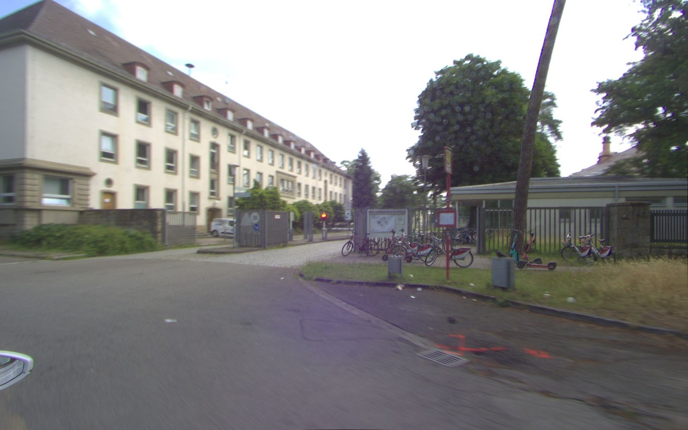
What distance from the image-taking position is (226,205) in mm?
39345

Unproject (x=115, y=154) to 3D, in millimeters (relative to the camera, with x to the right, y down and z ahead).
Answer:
(-17865, -5041, 27421)

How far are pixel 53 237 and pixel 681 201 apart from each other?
117 feet

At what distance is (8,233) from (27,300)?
2125cm

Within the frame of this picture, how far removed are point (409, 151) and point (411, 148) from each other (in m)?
0.33

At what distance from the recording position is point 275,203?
123 ft

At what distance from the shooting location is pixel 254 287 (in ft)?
28.8

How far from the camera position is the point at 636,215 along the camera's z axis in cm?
1397

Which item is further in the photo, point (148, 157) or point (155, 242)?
point (148, 157)

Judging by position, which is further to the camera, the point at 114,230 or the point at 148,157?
the point at 148,157

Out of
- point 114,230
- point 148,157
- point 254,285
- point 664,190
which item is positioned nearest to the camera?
point 254,285

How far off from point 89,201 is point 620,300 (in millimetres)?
29574

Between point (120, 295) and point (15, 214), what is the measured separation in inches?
818

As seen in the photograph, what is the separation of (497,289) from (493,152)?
3077cm

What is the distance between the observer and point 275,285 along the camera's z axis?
9.11 meters

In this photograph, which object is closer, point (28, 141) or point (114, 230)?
point (114, 230)

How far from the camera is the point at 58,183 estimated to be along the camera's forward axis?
23.5m

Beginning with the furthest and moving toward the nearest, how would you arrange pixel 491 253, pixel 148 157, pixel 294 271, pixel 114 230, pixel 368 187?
pixel 368 187, pixel 148 157, pixel 114 230, pixel 491 253, pixel 294 271

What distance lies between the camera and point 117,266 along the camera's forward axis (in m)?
11.7

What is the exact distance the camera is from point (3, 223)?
2197 cm

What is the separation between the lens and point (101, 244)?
18.4 meters

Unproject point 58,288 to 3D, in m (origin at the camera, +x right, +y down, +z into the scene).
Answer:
(-6.39, 1.44, 7.86)

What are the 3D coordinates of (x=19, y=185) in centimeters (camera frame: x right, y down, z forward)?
(-1991, -212, 2159)
